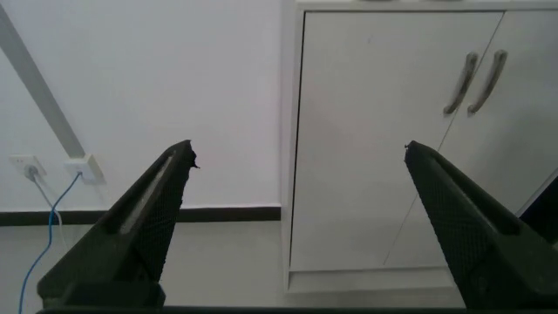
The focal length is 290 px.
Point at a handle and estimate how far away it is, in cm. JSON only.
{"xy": [500, 55], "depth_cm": 40.9}
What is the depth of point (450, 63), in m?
0.42
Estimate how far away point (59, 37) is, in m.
0.65
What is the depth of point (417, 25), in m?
0.38
